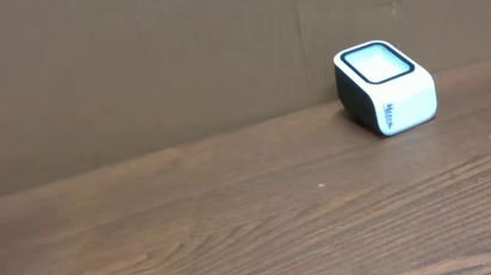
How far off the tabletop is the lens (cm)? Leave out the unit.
24.5

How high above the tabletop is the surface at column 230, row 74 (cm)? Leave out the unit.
8.4

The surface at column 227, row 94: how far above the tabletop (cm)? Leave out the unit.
5.4

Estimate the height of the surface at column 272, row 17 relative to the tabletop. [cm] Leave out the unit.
14.9

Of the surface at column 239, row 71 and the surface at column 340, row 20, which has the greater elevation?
surface at column 340, row 20

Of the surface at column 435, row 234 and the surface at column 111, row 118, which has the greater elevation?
surface at column 111, row 118

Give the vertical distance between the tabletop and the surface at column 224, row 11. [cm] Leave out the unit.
17.4

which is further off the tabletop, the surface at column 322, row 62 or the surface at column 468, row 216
surface at column 322, row 62

